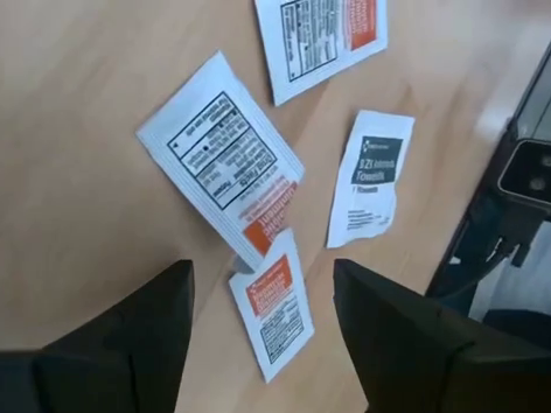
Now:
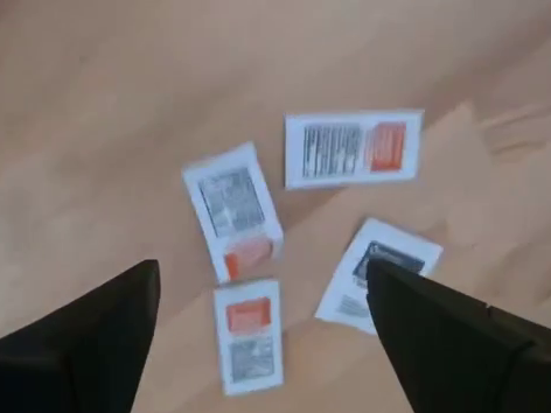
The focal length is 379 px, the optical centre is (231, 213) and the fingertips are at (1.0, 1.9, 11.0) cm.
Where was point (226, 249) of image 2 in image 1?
[243, 220]
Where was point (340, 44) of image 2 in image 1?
out of view
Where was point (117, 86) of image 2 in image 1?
out of view
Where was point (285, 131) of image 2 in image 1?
[258, 19]
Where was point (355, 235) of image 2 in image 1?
[349, 135]
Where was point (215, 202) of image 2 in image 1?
[200, 163]
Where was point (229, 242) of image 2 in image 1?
[242, 208]
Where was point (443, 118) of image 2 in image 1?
out of view
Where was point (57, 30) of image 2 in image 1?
out of view
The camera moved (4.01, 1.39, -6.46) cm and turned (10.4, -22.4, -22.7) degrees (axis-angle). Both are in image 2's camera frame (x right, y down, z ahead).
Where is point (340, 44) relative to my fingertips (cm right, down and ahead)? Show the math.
Same point in image 1: out of view, so can't triangulate
Depth ≈ 15.3 cm
Right of the camera = (x - centre x) × depth / focal length = (340 - 231) × 15.3 / 379 = 4.4 cm
Down from the camera = (y - centre y) × depth / focal length = (44 - 213) × 15.3 / 379 = -6.8 cm
From the fingertips = (right, down, depth) - fingertips = (4.4, -6.8, 15.3) - (1.0, 1.9, 11.0) = (3.4, -8.7, 4.3) cm
Between the fingers? no
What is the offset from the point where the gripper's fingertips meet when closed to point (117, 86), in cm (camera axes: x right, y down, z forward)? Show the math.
Same point in image 1: out of view, so can't triangulate
Depth ≈ 14.2 cm
Right of the camera = (x - centre x) × depth / focal length = (117 - 231) × 14.2 / 379 = -4.3 cm
Down from the camera = (y - centre y) × depth / focal length = (86 - 213) × 14.2 / 379 = -4.8 cm
From the fingertips = (right, down, depth) - fingertips = (-4.3, -4.8, 14.2) - (1.0, 1.9, 11.0) = (-5.3, -6.7, 3.2) cm
Between the fingers? no
